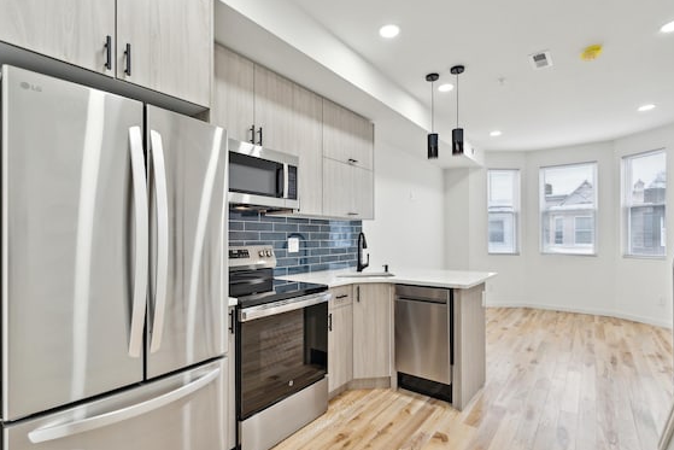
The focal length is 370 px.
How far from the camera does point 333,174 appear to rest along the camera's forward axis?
311 cm

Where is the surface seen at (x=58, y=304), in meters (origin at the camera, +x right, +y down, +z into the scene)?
(-0.88, 0.25, 1.15)

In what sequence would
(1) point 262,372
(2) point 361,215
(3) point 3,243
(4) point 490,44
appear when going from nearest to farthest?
(3) point 3,243
(1) point 262,372
(4) point 490,44
(2) point 361,215

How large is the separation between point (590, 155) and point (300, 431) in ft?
19.6

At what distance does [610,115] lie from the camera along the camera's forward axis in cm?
448

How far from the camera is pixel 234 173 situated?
221 cm

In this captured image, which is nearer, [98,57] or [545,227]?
[98,57]

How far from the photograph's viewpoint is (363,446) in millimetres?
2178

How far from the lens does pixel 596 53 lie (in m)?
2.91

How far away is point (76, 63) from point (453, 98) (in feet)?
11.2

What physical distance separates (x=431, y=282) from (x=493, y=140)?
3748 mm

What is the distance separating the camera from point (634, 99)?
3976 millimetres

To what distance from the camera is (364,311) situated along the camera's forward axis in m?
2.91

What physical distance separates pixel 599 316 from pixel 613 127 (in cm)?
280

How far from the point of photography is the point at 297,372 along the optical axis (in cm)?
236

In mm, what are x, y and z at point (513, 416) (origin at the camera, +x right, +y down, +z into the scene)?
(1216, 1327, 2535)

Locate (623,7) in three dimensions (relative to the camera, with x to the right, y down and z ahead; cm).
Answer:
(183, -138, 240)

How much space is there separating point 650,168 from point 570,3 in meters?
4.13

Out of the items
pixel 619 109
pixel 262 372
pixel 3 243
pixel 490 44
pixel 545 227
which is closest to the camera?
pixel 3 243

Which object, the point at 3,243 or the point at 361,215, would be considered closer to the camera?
the point at 3,243

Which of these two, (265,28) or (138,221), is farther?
(265,28)

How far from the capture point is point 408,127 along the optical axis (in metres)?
3.92

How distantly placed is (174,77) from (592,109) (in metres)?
4.54
